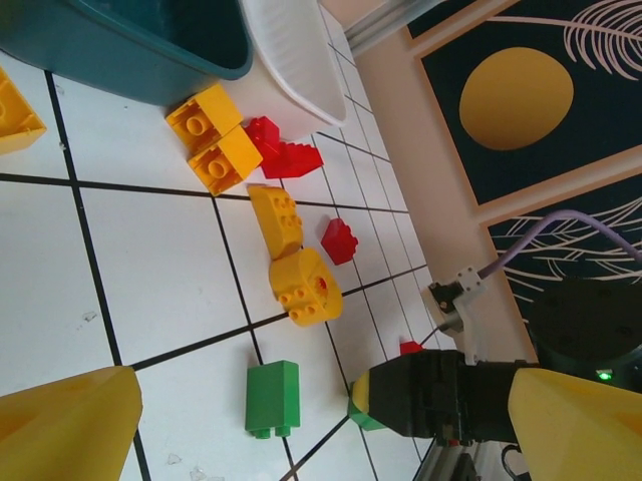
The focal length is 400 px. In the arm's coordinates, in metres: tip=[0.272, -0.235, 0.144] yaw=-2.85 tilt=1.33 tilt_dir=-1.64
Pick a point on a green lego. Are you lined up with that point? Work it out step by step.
Green lego: at (273, 406)
Going straight down, the gripper lands at: (39, 451)
Gap right in the image ≈ 0.109 m
Gap up in the image ≈ 0.040 m
Image right, in the arm's axes = (cos(yaw), sin(yaw)) = (cos(-2.85), sin(-2.85)) = (-0.958, -0.287)
Image up, in the arm's axes = (-sin(yaw), cos(yaw)) = (0.287, -0.958)
Move = gap right * image right + gap up * image up = 0.109 * (-0.958, -0.287) + 0.040 * (0.287, -0.958) = (-0.093, -0.070) m
Goal = tip + move = (0.272, -0.235) + (-0.093, -0.070) = (0.179, -0.305) m
Distance to move = sqrt((-0.093)^2 + (-0.070)^2) = 0.116 m
Lined up (within 0.02 m)? 0.116 >= 0.02, so no
